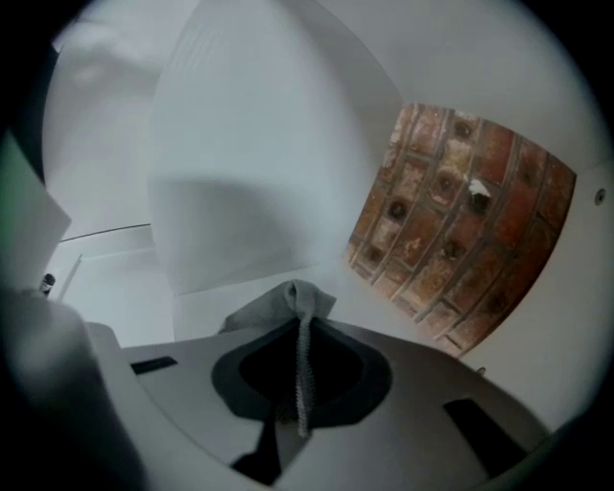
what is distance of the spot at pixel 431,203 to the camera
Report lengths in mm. Approximately 187 mm
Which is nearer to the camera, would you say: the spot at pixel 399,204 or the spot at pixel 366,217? The spot at pixel 399,204
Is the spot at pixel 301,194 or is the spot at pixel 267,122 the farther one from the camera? The spot at pixel 301,194
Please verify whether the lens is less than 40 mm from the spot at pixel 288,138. No
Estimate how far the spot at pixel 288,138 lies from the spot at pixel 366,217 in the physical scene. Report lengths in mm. Approximately 236 mm
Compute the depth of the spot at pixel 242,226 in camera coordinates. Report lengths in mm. Approximately 120 mm
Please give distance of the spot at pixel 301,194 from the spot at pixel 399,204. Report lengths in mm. Approximately 196 mm
